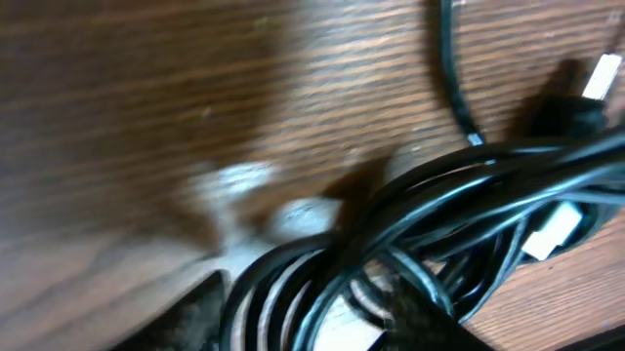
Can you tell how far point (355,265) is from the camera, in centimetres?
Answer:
7.6 centimetres.
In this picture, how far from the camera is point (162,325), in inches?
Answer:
Depth: 2.5 inches.
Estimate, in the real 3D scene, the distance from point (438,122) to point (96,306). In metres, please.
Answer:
About 0.124 metres apart.
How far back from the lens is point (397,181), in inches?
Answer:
Somewhere near 3.3 inches.
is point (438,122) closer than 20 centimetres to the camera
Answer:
yes
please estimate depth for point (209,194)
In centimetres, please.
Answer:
About 9.0 centimetres from the camera.
